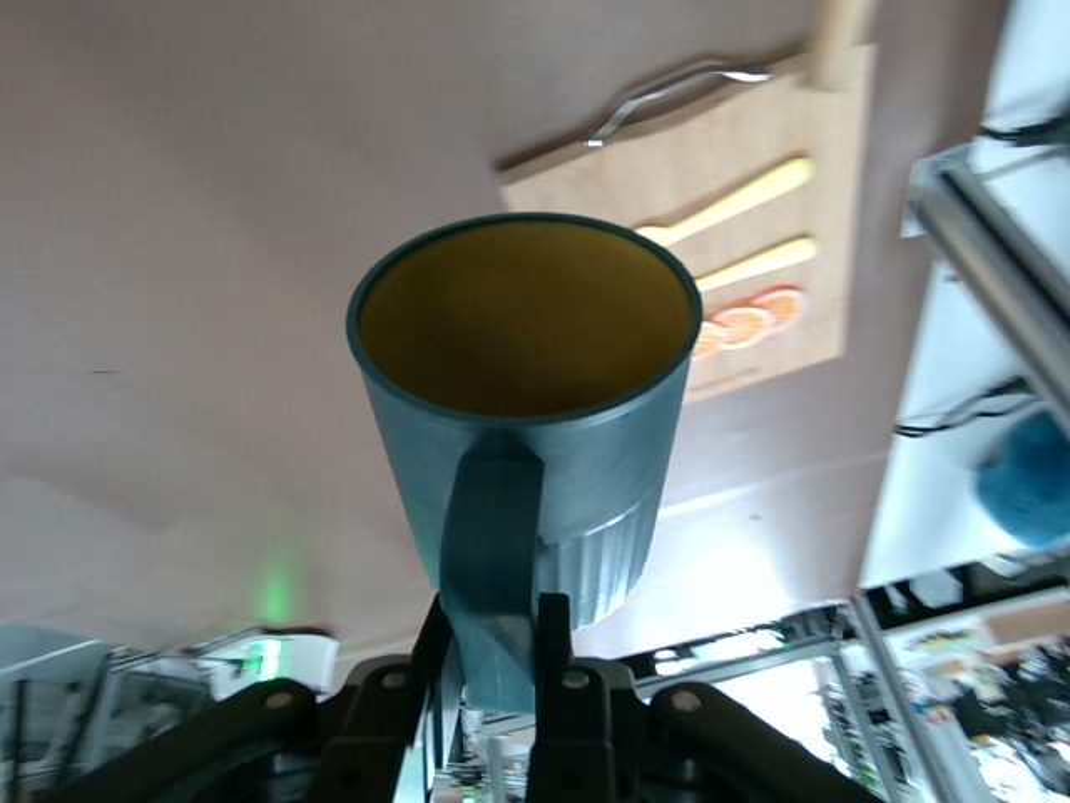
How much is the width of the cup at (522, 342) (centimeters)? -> 6.7 centimeters
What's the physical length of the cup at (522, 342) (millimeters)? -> 110 millimeters
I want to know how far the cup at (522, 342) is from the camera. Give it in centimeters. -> 18.4 centimeters
